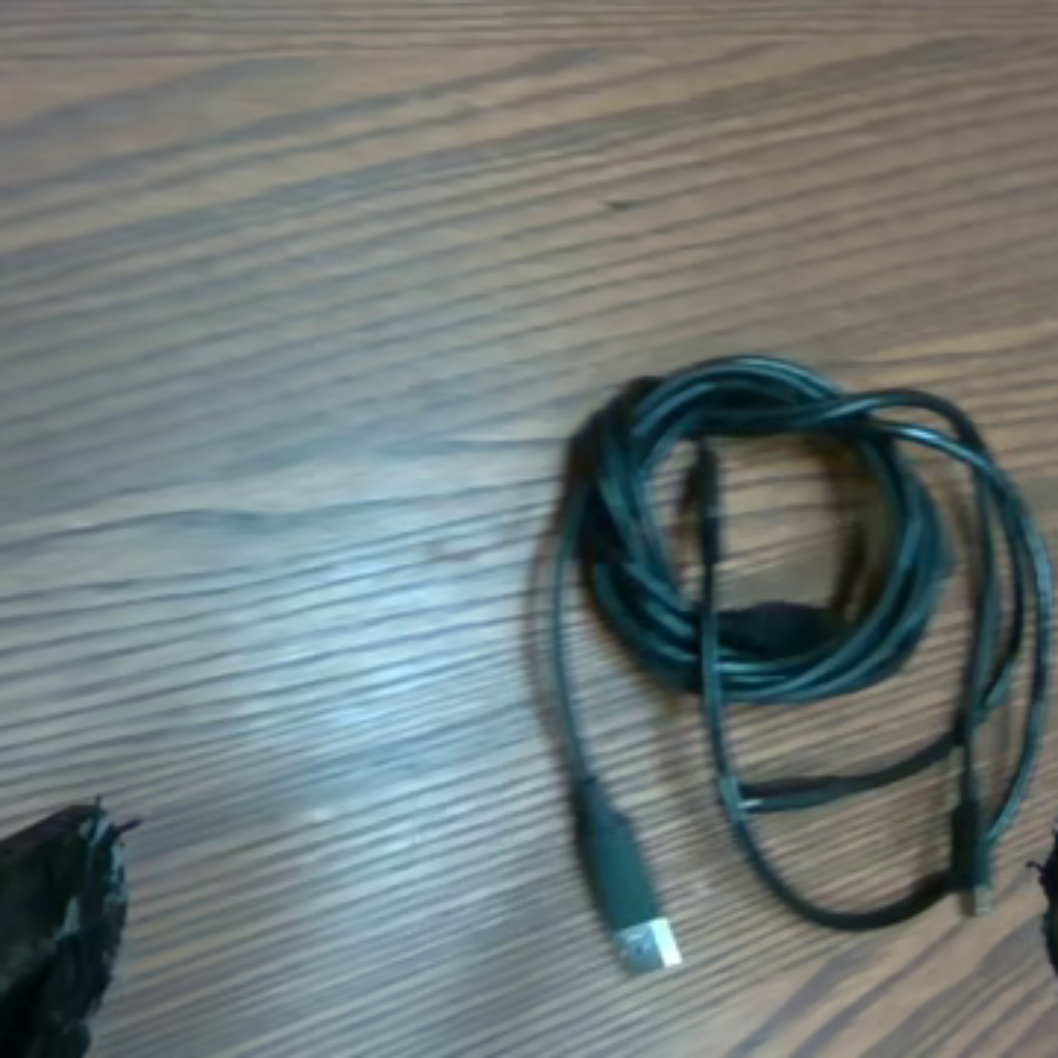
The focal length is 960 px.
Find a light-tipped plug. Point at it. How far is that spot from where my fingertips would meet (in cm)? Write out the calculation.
Where the fingertips would meet: pixel (590, 868), depth ~ 9.5 cm
Light-tipped plug: pixel (618, 880), depth ~ 23.4 cm
Forward = object depth - fingertip depth = 23.4 - 9.5 = 13.9 cm
Right of the fingertips ~ 0.6 cm
Down from the fingertips ~ 5.2 cm
Total distance = sqrt(forward**2 + right**2 + down**2) = sqrt(13.9**2 + 0.6**2 + 5.2**2) = 14.9 cm
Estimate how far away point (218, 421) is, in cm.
23.9
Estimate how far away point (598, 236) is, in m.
0.290
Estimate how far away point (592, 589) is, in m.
0.260
